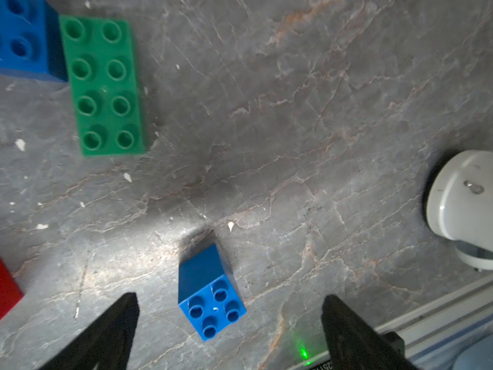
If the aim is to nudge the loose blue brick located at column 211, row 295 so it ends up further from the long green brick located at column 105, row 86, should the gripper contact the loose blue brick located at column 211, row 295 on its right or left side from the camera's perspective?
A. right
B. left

B.

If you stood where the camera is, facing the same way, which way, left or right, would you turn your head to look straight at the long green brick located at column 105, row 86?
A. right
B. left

B.

